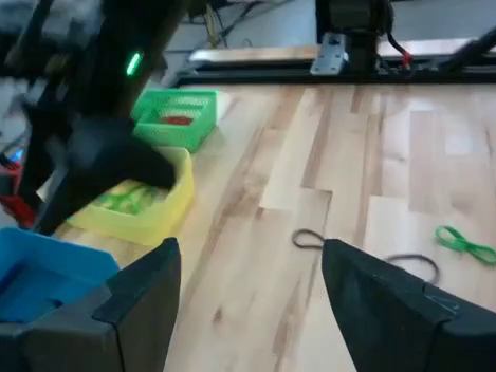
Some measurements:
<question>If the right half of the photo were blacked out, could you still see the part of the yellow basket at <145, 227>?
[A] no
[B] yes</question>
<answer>[B] yes</answer>
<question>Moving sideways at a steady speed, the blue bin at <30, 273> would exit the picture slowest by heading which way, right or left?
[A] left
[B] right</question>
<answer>[B] right</answer>
